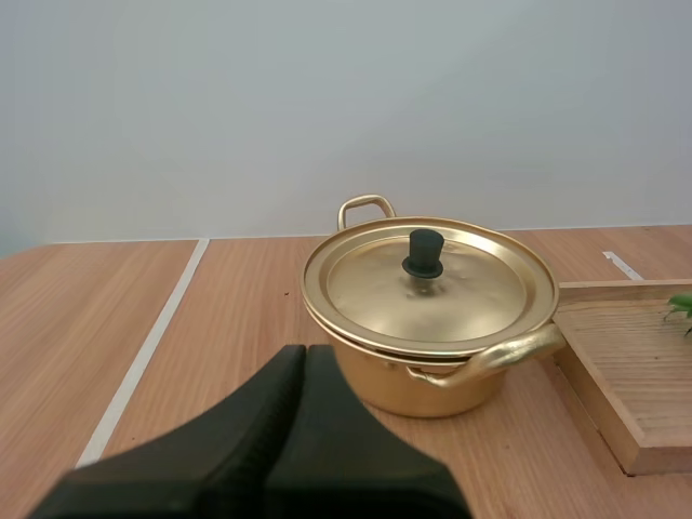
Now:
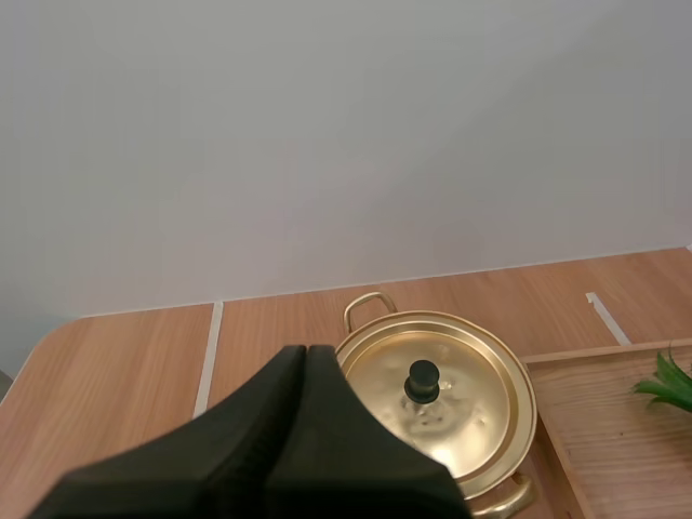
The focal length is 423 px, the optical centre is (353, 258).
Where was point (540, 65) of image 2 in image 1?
out of view
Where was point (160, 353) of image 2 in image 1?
[131, 274]
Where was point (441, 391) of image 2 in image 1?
[446, 271]
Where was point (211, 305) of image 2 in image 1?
[195, 241]
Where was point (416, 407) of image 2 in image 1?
[416, 280]
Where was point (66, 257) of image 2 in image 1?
[49, 163]
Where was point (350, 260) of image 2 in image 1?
[350, 200]
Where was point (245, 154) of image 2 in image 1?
[253, 53]
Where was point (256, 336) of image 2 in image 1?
[239, 267]
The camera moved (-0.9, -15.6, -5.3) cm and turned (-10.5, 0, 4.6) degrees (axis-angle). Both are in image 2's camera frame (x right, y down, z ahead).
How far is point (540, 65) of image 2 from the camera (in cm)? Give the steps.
Same point in image 1: out of view, so can't triangulate
Depth ≈ 37.8 cm
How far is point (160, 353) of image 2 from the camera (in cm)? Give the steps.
Same point in image 1: (131, 274)
Lens distortion: small
With the camera's turn undone = (131, 274) rotated by (10.5, 0, -4.6) degrees = (129, 214)
Disparity in y = 214 - 353 = -139 px
Pixels from centre = 214 - 258 = -44 px
Depth = (focal length × move down - pixels from centre × move ahead) / disparity = (423 × (-15.6) - (-44) × (-5.3)) / (-139) = (-6598.8 - 233.2) / (-139) = -6832 / (-139) = 49.2 cm
